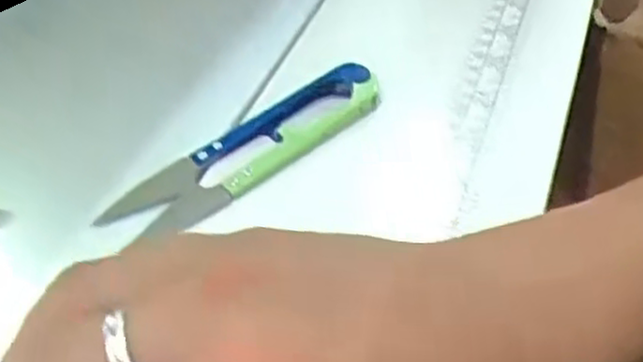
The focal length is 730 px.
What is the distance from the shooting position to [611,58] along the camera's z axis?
0.46m

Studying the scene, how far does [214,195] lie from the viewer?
26.3 cm

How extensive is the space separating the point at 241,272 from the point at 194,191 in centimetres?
9.5

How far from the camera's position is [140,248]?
0.623ft

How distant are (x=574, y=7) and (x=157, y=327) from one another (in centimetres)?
48.2

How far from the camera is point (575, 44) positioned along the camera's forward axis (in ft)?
2.00

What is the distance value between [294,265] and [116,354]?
0.04 meters

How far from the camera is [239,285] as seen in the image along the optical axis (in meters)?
0.17

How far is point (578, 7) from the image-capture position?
0.56m

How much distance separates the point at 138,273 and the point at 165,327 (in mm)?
21

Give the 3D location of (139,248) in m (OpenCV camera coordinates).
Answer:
(-0.047, 0.017, 0.190)

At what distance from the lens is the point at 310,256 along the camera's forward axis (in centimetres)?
17.5

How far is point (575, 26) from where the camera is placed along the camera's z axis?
58.0cm

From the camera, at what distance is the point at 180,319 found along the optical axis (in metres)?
0.17

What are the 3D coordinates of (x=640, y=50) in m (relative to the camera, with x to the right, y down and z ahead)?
(0.205, -0.084, 0.471)

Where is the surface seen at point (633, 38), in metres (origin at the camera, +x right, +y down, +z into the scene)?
(0.198, -0.090, 0.465)
